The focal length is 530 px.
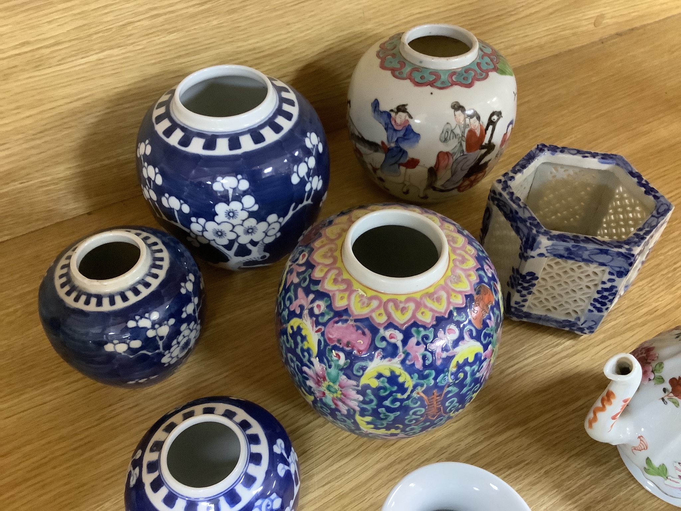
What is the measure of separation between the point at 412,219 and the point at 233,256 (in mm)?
223

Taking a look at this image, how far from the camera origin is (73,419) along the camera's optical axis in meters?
0.54

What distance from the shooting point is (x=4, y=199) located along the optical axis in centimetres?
66

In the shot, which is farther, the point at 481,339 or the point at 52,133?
the point at 52,133

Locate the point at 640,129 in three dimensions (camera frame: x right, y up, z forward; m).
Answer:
(0.47, 0.20, 0.82)

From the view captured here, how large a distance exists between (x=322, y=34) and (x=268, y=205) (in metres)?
0.32

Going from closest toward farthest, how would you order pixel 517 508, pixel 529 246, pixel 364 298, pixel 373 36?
pixel 517 508, pixel 364 298, pixel 529 246, pixel 373 36

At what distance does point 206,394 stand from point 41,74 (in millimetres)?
402

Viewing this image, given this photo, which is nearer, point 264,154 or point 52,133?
point 264,154

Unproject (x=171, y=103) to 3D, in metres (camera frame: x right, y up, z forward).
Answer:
(-0.17, 0.16, 0.54)

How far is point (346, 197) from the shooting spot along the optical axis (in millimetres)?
751

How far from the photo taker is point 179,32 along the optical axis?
63 centimetres

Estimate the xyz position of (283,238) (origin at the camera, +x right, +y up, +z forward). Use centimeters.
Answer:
(-6, 2, 58)

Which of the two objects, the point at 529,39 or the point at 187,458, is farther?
the point at 529,39

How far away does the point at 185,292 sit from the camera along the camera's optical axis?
0.50 metres

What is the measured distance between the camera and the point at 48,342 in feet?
1.94

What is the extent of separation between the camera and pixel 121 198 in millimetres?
735

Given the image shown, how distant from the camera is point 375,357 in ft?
1.33

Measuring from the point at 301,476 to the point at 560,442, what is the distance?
256 millimetres

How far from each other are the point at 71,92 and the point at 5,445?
15.4 inches

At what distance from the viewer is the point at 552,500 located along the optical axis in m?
0.48

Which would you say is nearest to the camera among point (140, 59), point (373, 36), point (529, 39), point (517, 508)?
point (517, 508)

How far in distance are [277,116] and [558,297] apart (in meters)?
0.35
